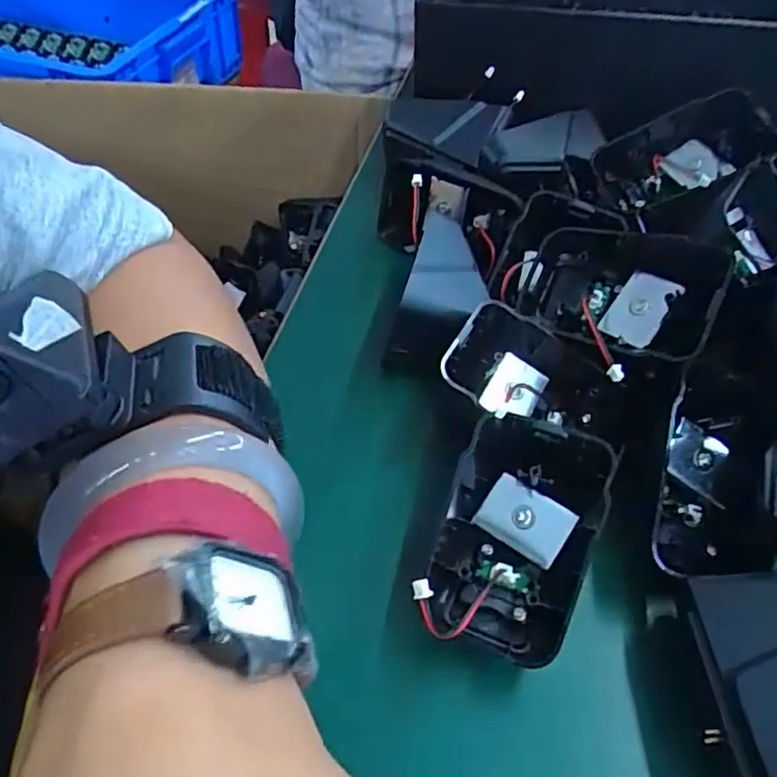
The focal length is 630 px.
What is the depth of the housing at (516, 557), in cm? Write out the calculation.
Opposite edges: (553, 423), (476, 640)
Actual size ≈ 7.2 cm
Size in pixels = sqrt((553 - 476)^2 + (640 - 423)^2) = 230 px
Depth = focal length * actual size / size in pixels = 630 * 7.2 / 230 = 19.7 cm
